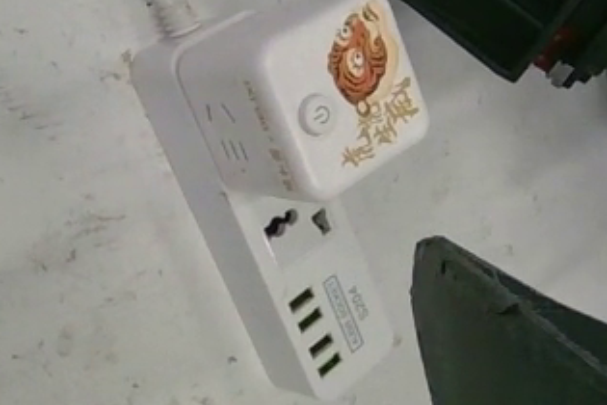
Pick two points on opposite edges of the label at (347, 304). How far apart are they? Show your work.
True size ~ 3.0 cm
Edges: (335, 276), (363, 340)
Size in pixels = sqrt((363 - 335)**2 + (340 - 276)**2) = 70 px
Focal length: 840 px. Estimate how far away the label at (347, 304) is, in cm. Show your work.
Distance = focal length * true size / size in pixels = 840 * 3.0 / 70 = 36.0 cm
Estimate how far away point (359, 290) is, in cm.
34.6
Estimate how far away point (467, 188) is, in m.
0.425
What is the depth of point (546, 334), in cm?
9.5
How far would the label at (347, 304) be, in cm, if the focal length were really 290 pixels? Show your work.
Distance = focal length * true size / size in pixels = 290 * 3.0 / 70 = 12.4 cm
